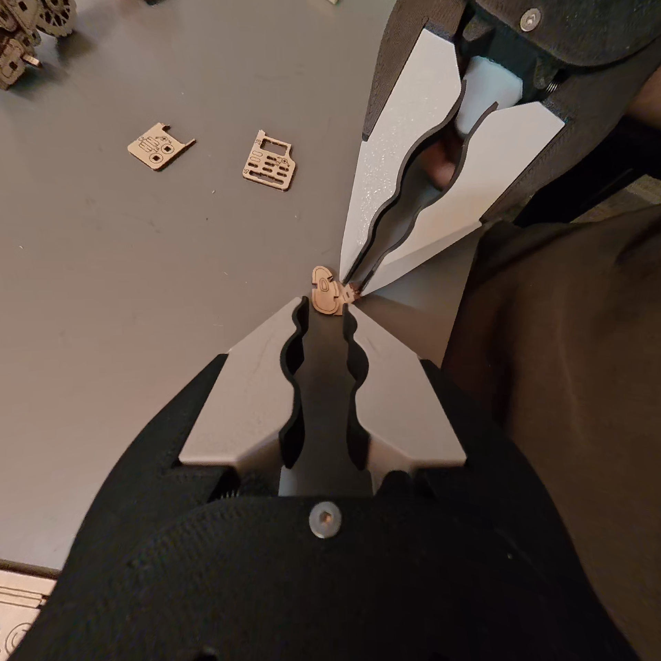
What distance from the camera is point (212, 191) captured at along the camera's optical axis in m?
0.17

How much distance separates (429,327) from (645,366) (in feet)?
0.32

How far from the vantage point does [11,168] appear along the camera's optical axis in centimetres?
15.0

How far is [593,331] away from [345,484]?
156 mm

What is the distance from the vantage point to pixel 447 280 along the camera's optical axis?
17.6 centimetres

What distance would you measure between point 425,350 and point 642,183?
1.68 m

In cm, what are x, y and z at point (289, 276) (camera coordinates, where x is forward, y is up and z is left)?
(16.1, 3.1, 2.4)

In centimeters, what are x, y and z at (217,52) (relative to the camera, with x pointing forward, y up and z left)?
(19.1, 19.1, 7.8)

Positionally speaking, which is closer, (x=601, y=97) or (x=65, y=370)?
(x=601, y=97)

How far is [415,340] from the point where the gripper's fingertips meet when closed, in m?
0.06

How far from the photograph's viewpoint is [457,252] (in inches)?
7.17

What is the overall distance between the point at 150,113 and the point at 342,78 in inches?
5.25

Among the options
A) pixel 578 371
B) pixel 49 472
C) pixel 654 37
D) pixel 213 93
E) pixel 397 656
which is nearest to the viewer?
pixel 397 656

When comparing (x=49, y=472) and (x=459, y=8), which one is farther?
(x=49, y=472)

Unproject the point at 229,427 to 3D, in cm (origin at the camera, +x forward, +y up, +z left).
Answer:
(7.1, -2.5, 2.6)

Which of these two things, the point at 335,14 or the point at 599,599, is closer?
the point at 599,599

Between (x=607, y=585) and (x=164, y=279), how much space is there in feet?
0.76

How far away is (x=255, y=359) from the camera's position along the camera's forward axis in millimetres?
94

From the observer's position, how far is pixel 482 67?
0.12 metres

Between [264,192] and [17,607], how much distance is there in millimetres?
217

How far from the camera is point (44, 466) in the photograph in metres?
0.12

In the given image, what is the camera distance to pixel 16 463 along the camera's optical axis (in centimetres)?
12.0

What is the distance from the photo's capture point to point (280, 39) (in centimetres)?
20.2

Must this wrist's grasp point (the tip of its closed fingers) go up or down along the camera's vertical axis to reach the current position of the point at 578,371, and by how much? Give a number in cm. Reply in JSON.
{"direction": "down", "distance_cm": 3.6}

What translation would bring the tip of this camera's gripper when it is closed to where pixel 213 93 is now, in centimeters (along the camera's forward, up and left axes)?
(3.0, 14.1, 7.7)

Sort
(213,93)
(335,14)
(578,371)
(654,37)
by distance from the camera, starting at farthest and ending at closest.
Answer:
(335,14)
(213,93)
(578,371)
(654,37)

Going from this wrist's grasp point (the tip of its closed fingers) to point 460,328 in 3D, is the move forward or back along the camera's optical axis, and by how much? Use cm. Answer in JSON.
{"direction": "forward", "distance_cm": 2.5}
